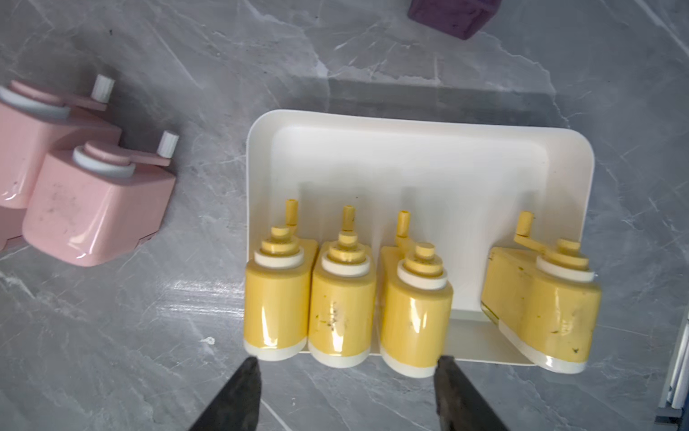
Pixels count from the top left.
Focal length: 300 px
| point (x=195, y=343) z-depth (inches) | 12.1 |
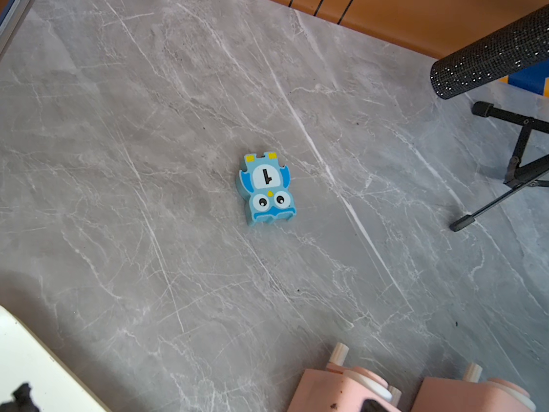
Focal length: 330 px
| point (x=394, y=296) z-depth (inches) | 14.6 |
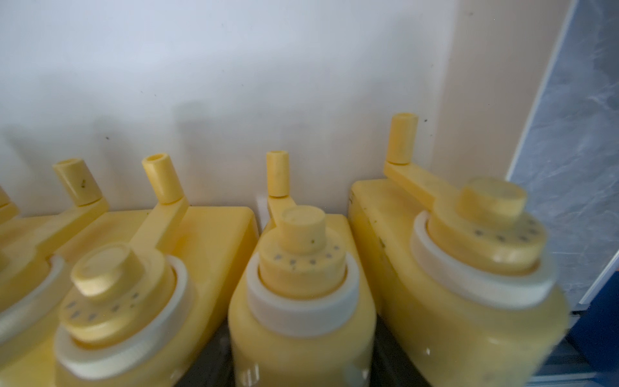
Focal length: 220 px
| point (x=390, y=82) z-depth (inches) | 4.1 |
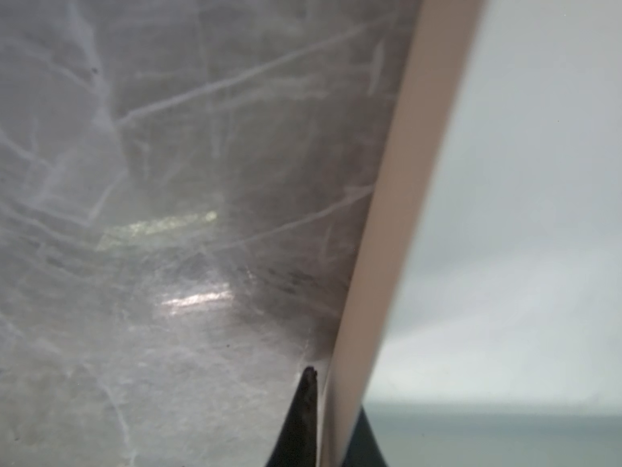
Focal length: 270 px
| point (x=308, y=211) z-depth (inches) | 3.1 |
